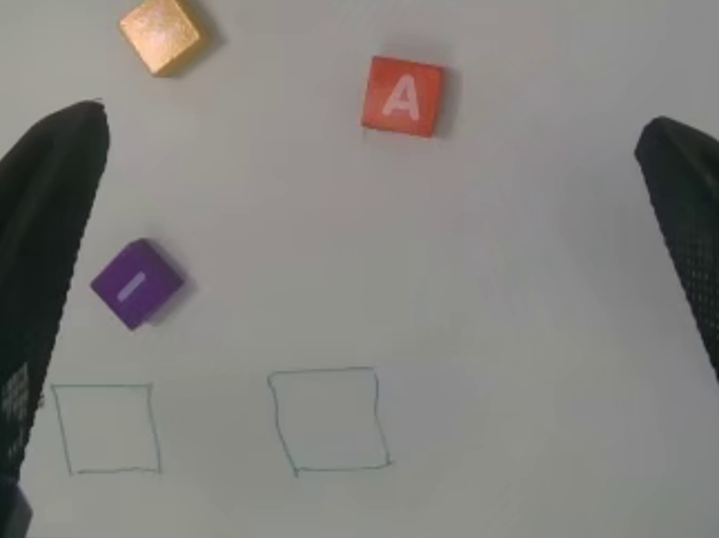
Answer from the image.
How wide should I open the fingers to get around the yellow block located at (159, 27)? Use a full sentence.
The physical width of the yellow block located at (159, 27) comes out to 1.1 in.
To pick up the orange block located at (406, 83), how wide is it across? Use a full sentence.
A gripper closing on the orange block located at (406, 83) needs an opening of about 1.2 in.
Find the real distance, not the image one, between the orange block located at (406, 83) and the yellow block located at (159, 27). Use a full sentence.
From the orange block located at (406, 83) to the yellow block located at (159, 27) it is 4.4 in.
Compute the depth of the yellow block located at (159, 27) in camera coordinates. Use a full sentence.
Looking through the camera, the yellow block located at (159, 27) is about 12.5 in away.
